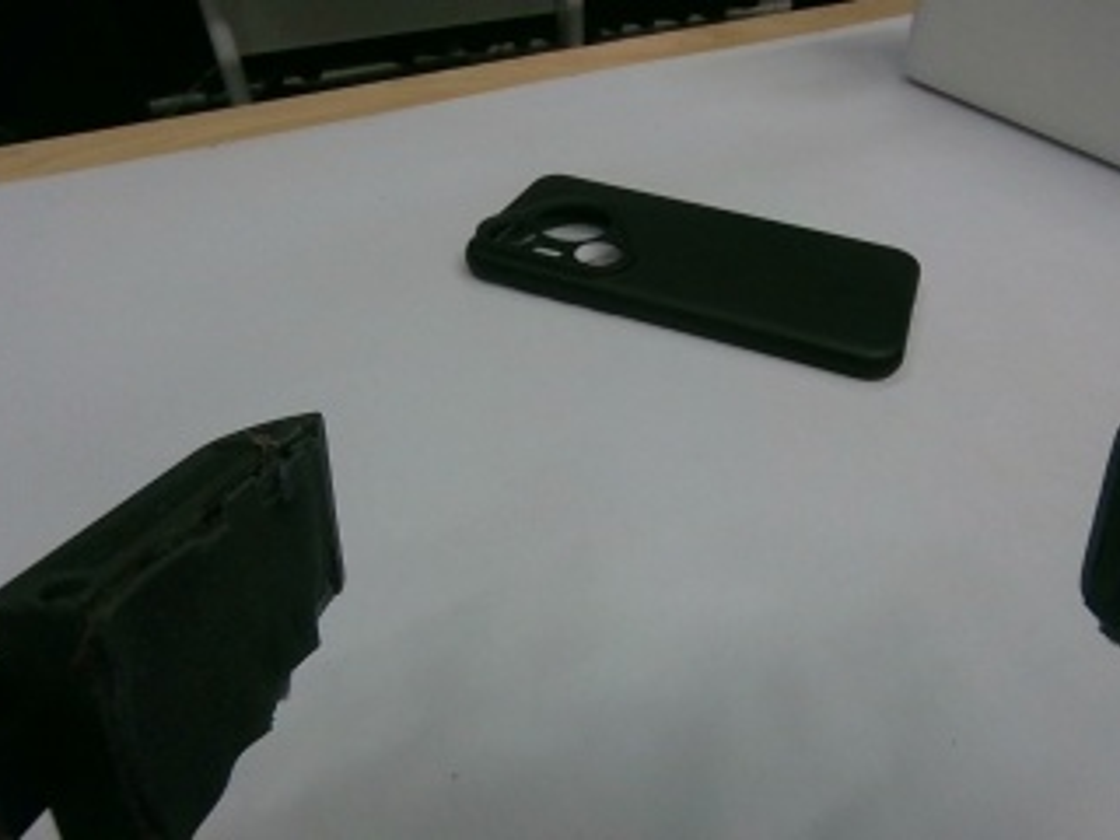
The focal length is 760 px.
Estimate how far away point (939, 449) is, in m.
0.230
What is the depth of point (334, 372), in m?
0.243
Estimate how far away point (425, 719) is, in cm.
16.2
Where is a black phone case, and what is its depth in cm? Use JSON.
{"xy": [796, 292], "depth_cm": 27.2}
